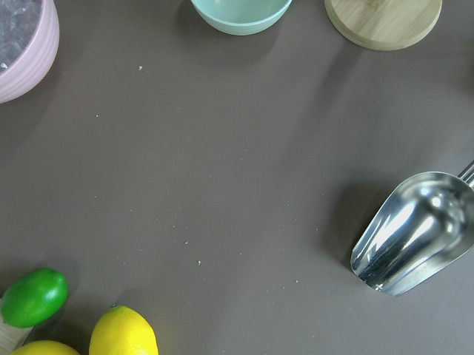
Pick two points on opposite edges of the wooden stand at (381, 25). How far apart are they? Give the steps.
Real size ≈ 12.5 cm
Edges: (334, 25), (434, 25)
Size in pixels = 434 - 334 = 100 px
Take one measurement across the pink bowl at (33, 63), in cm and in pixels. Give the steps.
Real size ≈ 11.2 cm
Edges: (8, 100), (57, 15)
Size in pixels = √((57 - 8)² + (100 - 15)²) = 98 px
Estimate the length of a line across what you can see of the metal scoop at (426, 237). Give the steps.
Real size ≈ 9.6 cm
Edges: (395, 189), (445, 265)
Size in pixels = √((445 - 395)² + (265 - 189)²) = 91 px
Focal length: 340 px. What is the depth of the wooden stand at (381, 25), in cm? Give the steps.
Distance = focal length × real size / size in pixels = 340 × 12.5 / 100 = 42.5 cm
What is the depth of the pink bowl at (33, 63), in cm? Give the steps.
Distance = focal length × real size / size in pixels = 340 × 11.2 / 98 = 38.9 cm
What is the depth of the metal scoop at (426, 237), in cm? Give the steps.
Distance = focal length × real size / size in pixels = 340 × 9.6 / 91 = 35.9 cm
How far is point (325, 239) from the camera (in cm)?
39.8
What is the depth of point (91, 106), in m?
0.432
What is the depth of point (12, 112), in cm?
43.3
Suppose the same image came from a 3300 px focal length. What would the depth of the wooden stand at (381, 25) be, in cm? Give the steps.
Distance = focal length × real size / size in pixels = 3300 × 12.5 / 100 = 412.5 cm
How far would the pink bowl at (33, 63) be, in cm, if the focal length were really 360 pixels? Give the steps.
Distance = focal length × real size / size in pixels = 360 × 11.2 / 98 = 41.1 cm
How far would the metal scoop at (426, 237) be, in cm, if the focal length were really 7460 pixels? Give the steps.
Distance = focal length × real size / size in pixels = 7460 × 9.6 / 91 = 787.0 cm
